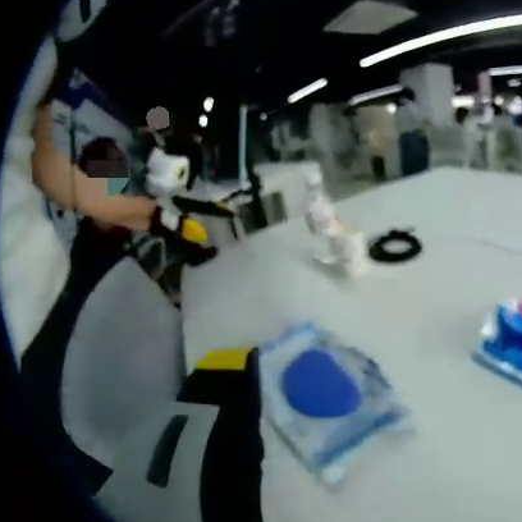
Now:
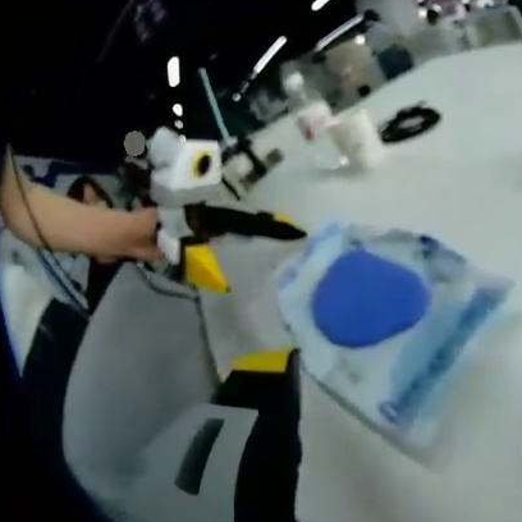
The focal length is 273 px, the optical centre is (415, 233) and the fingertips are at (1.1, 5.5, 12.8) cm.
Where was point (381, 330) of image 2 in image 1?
[325, 411]
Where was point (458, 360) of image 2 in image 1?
[366, 443]
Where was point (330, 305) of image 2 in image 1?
[295, 381]
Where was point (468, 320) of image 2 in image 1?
[380, 424]
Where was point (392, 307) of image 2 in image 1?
[334, 399]
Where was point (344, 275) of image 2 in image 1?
[309, 365]
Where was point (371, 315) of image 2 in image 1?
[321, 400]
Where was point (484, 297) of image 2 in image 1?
[393, 414]
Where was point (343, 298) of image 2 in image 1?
[305, 380]
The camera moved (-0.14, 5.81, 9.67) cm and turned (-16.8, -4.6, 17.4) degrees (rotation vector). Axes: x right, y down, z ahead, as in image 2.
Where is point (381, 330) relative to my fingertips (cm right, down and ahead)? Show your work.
Same point in image 1: (325, 411)
Lens distortion: too large to triangulate
Depth: about 15.7 cm
Right of the camera: about -2.0 cm
Down from the camera: about 5.9 cm
From the fingertips = (right, down, depth) - fingertips = (-2.0, 5.9, 15.7) - (1.1, 5.5, 12.8) = (-3.1, 0.4, 2.9) cm
Is that point where the fingertips would close? no
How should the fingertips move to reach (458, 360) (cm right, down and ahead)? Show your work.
Same point in image 1: (366, 443)
Lens distortion: too large to triangulate
Depth: about 14.2 cm
Right of the camera: about 2.4 cm
Down from the camera: about 7.2 cm
From the fingertips = (right, down, depth) - fingertips = (2.4, 7.2, 14.2) - (1.1, 5.5, 12.8) = (1.3, 1.7, 1.4) cm
Is that point where the fingertips would close? maybe
